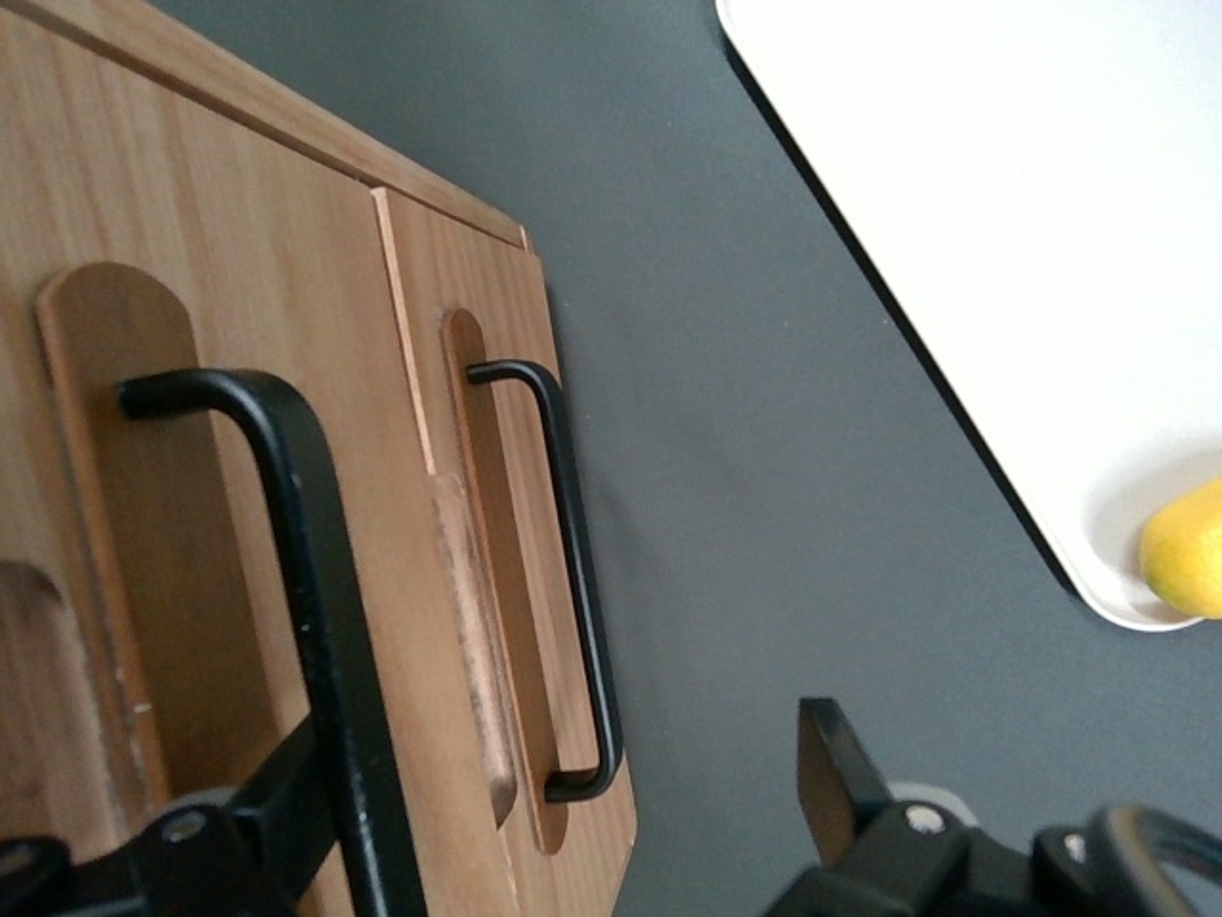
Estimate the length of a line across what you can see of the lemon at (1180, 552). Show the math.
Real size ≈ 4.8 cm
Edge pixels: (1180, 497), (1180, 610)
Size in the image = 610 - 497 = 113 px
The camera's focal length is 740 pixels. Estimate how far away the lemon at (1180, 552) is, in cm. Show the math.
Distance from the camera = focal length × real size / size in the image = 740 × 4.8 / 113 = 31.4 cm
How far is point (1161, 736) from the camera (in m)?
0.353
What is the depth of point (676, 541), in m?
0.397
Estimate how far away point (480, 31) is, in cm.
38.7
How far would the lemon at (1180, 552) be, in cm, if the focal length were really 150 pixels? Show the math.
Distance from the camera = focal length × real size / size in the image = 150 × 4.8 / 113 = 6.4 cm
